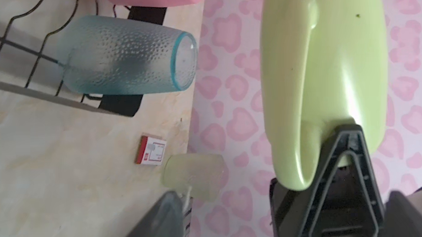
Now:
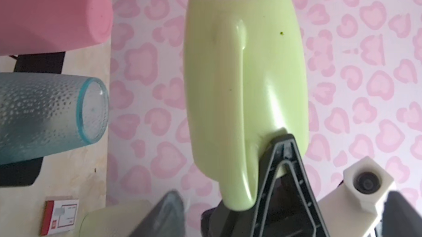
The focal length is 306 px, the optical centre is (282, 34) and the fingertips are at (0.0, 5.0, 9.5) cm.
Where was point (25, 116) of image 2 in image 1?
[132, 56]
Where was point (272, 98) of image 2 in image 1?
[347, 84]
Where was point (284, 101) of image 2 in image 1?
[359, 89]
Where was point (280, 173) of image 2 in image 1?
[343, 162]
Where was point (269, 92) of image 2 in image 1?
[344, 77]
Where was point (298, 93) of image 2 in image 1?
[374, 83]
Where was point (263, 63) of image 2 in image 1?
[336, 46]
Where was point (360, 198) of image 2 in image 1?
out of view
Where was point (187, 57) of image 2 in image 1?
[263, 31]
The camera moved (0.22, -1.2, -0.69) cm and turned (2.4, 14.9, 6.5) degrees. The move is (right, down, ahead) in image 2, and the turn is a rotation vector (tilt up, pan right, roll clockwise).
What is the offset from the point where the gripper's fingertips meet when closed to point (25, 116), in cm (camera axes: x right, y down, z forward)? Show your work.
Same point in image 1: (132, 56)
Lens distortion: small, but non-square pixels can throw off triangulation
Estimated depth ≈ 25.2 cm
Right of the camera ≈ -21.2 cm
Down from the camera ≈ 6.4 cm
Offset = (right, down, depth) - fingertips = (-21.2, 6.4, 25.2) - (0.0, 5.0, 9.5) = (-21.2, 1.4, 15.7) cm
If I closed now, would that point be between the fingertips? no
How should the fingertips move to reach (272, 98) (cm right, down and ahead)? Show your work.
Same point in image 1: (347, 84)
Lens distortion: small, but non-square pixels can throw off triangulation
Estimated depth ≈ 17.0 cm
Right of the camera ≈ -0.6 cm
Down from the camera ≈ 3.3 cm
Offset = (right, down, depth) - fingertips = (-0.6, 3.3, 17.0) - (0.0, 5.0, 9.5) = (-0.6, -1.7, 7.5) cm
If I closed now, would that point be between the fingertips? no
